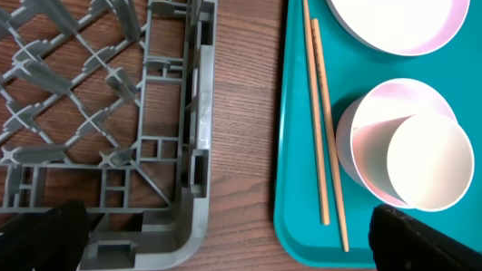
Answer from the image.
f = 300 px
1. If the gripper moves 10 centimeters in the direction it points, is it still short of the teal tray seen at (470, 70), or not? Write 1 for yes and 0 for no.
1
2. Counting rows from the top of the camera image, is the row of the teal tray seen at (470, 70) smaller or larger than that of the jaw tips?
The row number is smaller for the teal tray seen at (470, 70).
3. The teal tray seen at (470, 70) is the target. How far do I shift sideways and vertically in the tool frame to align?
It's 29.2 centimeters to the right and 3.8 centimeters down.
